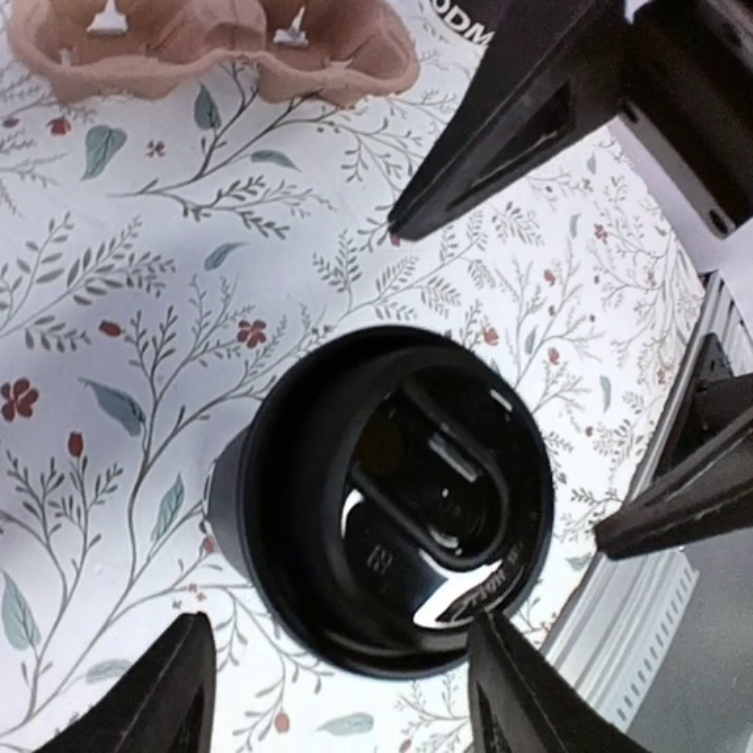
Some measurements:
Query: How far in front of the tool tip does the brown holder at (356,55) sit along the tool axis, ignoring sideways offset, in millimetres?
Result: 272 millimetres
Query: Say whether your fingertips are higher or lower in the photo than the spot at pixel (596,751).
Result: higher
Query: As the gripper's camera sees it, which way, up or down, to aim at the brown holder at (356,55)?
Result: up
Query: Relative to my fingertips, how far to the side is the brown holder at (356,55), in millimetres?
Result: 8 millimetres to the right
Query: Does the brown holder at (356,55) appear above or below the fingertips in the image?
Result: above
